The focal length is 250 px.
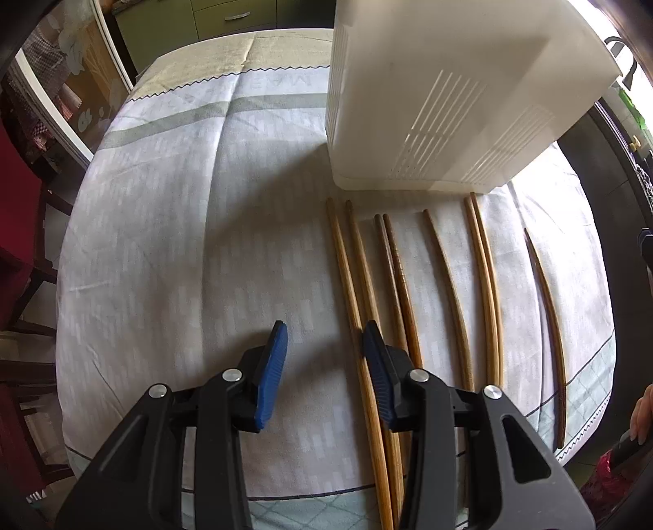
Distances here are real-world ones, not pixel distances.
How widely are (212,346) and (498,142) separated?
0.634 feet

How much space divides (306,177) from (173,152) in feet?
0.360

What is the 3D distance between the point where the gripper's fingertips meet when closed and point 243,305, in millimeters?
46

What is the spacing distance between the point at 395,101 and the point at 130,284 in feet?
0.582

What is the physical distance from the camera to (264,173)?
0.503ft

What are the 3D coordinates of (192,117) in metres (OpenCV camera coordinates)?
(-0.113, -0.129, 0.166)

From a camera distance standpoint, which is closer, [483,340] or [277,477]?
[277,477]

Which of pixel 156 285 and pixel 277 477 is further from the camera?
pixel 156 285

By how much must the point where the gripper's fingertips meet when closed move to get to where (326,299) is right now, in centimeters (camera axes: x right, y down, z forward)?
(0.1, -1.8, 0.5)

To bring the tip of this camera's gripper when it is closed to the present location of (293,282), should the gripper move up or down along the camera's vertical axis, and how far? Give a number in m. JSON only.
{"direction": "up", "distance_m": 0.026}

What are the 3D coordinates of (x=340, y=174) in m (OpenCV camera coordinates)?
(0.009, -0.054, 0.138)

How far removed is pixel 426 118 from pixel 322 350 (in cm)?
12.5

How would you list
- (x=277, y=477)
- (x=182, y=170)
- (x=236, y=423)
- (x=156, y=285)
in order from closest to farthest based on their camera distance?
(x=236, y=423), (x=277, y=477), (x=156, y=285), (x=182, y=170)

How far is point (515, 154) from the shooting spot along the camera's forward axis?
109mm

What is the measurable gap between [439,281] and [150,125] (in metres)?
0.271

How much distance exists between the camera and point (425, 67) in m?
0.063

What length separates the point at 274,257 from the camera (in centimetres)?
13.9

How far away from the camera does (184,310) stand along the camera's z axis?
12.6 centimetres

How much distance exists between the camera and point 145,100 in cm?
17.1

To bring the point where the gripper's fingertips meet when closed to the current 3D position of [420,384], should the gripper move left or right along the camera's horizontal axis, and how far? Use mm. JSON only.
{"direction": "right", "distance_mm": 32}

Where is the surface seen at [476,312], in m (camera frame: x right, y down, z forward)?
(0.099, 0.029, 0.140)

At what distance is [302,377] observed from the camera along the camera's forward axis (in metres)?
0.123

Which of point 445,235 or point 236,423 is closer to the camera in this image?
point 236,423

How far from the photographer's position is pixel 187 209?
0.143 metres

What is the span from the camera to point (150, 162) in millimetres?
151

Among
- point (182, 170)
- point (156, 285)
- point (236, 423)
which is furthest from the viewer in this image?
point (182, 170)

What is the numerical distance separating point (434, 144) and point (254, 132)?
0.417ft
